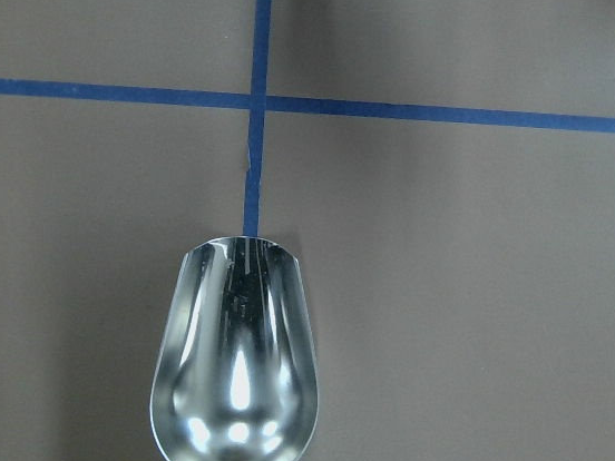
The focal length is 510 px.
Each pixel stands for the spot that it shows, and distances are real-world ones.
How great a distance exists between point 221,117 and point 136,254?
4.11 inches

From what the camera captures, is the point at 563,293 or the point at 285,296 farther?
the point at 563,293

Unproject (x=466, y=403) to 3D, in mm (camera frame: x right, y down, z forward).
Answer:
(106, 116, 340)

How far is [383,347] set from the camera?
339 mm

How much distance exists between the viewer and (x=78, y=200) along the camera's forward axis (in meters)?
0.333

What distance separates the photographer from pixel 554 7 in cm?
34.9

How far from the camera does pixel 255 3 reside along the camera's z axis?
1.118ft

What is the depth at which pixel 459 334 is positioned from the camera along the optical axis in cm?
34.1

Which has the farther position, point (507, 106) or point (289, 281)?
point (507, 106)

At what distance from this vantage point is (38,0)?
1.100 ft

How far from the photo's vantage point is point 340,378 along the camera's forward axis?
337mm

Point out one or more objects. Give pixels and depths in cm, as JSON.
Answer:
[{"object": "empty metal scoop", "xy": [234, 365], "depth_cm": 30.7}]

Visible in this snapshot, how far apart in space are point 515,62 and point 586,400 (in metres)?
0.233

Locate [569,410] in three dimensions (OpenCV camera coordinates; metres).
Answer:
(0.177, 0.122, 0.343)

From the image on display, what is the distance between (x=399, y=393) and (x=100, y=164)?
246 millimetres

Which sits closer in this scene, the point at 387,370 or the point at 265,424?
the point at 265,424

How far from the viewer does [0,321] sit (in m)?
0.329

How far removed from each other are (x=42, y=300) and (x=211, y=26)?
0.208m
